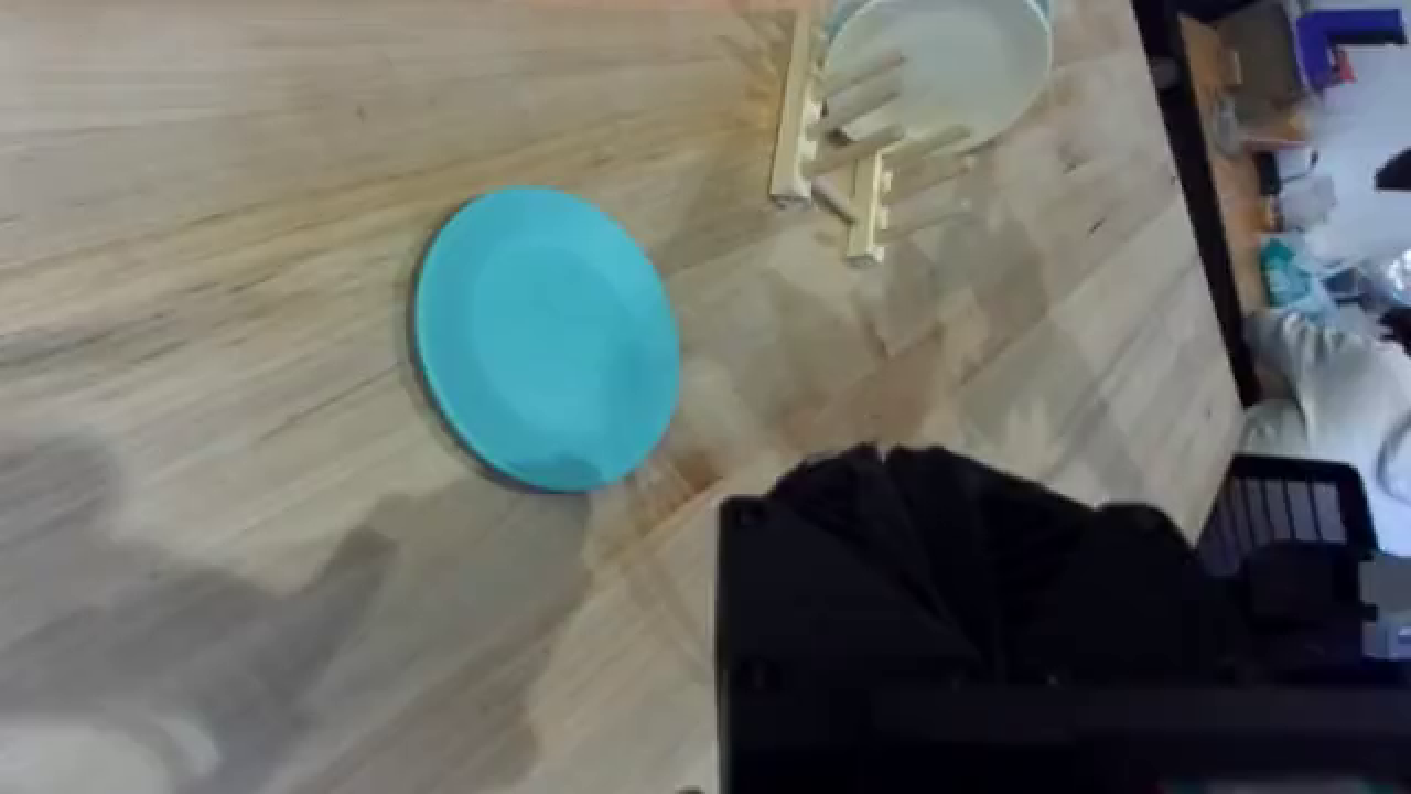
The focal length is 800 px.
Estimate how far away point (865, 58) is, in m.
0.415
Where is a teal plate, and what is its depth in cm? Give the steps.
Pixel: (541, 307)
Edge pixels: (496, 192), (595, 487)
Apparent size = sqrt((595 - 496)^2 + (487 - 192)^2) = 311 px
Physical size: about 11.3 cm
Distance from the camera = focal length * physical size / apparent size = 800 * 11.3 / 311 = 29.1 cm
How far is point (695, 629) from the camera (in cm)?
33.3
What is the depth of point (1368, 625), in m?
0.556
